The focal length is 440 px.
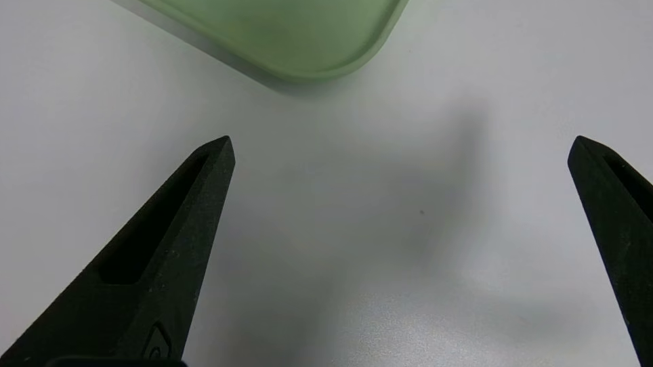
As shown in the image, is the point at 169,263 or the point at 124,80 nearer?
the point at 169,263

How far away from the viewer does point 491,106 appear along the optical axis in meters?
0.186

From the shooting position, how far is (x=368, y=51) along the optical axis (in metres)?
0.181

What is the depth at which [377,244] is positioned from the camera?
0.585 feet

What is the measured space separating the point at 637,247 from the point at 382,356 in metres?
0.114

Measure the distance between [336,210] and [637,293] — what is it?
0.369ft

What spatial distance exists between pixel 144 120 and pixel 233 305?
0.264ft

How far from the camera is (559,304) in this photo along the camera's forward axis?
0.179 meters

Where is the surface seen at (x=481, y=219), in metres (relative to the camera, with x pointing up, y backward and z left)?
(-0.015, -0.181, -0.066)

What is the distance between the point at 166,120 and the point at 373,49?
3.48 inches

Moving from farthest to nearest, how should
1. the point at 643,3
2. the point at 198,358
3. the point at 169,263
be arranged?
1. the point at 643,3
2. the point at 198,358
3. the point at 169,263

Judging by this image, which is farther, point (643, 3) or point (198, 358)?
point (643, 3)

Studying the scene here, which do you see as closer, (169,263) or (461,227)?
(169,263)

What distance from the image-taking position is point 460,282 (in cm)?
17.8

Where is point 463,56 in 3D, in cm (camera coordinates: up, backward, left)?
(5.6, -18.7, -6.0)

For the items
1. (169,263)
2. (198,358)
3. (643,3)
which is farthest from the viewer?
(643,3)

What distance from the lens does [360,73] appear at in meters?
0.185

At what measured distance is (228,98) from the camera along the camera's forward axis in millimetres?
181

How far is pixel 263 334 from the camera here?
17.3cm

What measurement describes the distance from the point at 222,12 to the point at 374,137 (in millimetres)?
81

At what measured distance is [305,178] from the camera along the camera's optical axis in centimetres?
18.0

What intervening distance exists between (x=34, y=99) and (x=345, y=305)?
0.145 m

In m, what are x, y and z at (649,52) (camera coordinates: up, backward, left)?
(0.062, -0.192, -0.152)
